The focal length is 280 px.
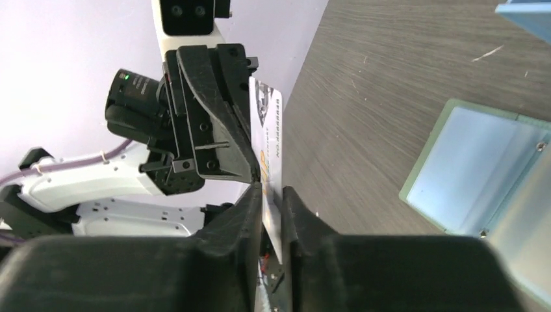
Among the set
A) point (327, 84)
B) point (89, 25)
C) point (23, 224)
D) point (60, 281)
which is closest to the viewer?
point (60, 281)

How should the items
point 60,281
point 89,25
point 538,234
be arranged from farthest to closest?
point 89,25, point 538,234, point 60,281

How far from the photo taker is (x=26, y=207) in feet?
1.189

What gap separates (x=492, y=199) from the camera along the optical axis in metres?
0.212

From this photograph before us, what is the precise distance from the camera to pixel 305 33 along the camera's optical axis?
0.675 meters

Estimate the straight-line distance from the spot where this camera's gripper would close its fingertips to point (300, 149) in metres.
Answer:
0.403

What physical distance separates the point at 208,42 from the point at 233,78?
56 millimetres

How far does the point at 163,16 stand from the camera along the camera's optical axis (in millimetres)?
217

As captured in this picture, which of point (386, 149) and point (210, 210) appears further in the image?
point (210, 210)

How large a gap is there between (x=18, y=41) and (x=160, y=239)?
793mm

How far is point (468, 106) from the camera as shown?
0.247m

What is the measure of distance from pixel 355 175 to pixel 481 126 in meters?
0.164

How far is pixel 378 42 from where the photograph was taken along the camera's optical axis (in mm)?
390

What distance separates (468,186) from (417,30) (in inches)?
7.72

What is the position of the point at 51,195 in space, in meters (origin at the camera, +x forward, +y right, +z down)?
(0.361, -0.294, 0.050)

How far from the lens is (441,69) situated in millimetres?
281

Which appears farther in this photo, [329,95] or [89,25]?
[89,25]

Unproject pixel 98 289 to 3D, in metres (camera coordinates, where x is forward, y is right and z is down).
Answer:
(0.030, -0.020, 0.015)

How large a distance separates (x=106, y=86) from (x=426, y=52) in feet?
2.160

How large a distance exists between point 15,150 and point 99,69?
0.988 feet

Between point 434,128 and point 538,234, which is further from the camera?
point 434,128

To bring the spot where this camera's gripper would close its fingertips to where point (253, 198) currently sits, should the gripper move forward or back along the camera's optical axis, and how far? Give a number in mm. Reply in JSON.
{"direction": "back", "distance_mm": 35}

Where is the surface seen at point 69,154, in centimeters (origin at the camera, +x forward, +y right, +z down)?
(70.5, -52.6, -0.7)

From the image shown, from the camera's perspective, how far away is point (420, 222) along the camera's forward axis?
0.265 m

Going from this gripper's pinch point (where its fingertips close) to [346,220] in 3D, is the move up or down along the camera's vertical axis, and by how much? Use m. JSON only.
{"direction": "down", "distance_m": 0.067}

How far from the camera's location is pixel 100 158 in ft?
1.176

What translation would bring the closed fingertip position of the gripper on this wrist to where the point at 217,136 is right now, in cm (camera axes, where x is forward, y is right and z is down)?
(6.0, -4.1, -3.2)
